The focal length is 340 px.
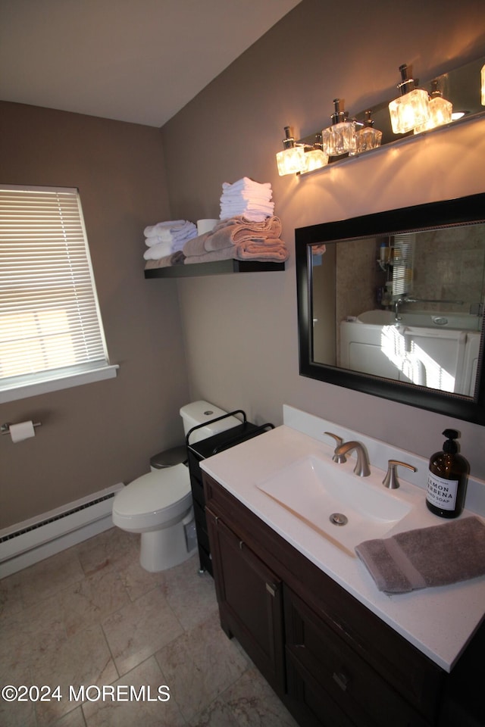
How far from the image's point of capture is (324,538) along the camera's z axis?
0.99 m

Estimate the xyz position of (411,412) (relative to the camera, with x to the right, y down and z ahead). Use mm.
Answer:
(548, 158, 1108)

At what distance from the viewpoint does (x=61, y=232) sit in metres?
1.93

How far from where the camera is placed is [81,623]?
5.58 feet

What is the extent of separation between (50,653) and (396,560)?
1.70 metres

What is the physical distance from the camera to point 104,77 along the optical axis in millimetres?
1512

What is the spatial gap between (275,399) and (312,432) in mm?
280

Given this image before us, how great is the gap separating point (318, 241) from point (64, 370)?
166 centimetres

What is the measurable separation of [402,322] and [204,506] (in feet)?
4.06

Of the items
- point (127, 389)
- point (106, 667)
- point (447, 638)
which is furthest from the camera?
point (127, 389)

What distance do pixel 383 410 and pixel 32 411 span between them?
187cm

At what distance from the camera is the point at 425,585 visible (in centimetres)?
76

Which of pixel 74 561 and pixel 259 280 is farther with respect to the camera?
pixel 74 561

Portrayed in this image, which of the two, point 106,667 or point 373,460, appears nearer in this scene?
point 373,460

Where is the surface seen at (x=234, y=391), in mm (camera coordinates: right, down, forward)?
(-47, 166, 2002)

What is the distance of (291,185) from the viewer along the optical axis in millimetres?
1340

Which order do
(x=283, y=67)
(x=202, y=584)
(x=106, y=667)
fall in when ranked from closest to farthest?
(x=283, y=67) → (x=106, y=667) → (x=202, y=584)

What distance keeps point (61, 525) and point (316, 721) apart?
1.71m

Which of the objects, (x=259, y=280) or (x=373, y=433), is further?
(x=259, y=280)

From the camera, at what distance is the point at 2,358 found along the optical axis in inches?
73.5

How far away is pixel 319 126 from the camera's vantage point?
46.9 inches

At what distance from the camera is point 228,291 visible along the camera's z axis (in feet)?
6.05

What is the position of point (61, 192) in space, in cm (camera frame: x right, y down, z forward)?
(-100, -94, 188)
